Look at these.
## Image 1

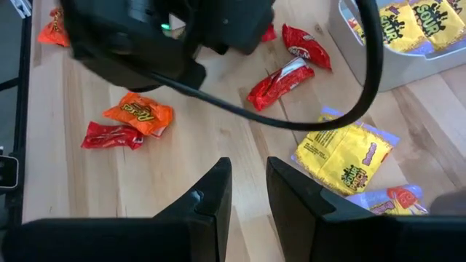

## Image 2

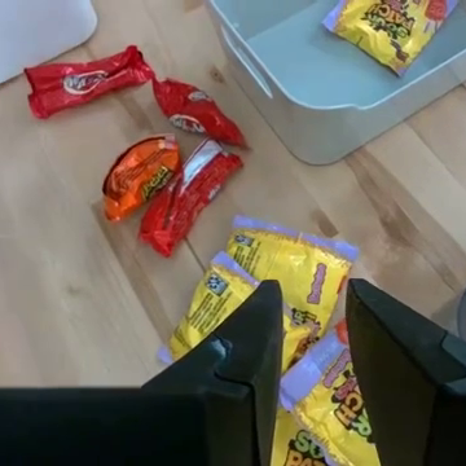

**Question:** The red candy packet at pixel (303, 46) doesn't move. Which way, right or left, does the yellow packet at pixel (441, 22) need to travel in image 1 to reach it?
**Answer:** left

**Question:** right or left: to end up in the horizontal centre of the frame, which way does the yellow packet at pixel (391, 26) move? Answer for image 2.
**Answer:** left

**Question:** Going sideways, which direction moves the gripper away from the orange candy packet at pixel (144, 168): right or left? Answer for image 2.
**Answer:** right

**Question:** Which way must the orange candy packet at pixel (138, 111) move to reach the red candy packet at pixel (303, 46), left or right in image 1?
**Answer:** right

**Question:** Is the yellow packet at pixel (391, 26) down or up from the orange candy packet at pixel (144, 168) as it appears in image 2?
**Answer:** up

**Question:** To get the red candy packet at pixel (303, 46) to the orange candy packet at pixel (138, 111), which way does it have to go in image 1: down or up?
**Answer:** down

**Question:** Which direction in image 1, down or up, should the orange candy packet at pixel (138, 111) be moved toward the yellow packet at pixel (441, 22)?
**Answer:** up

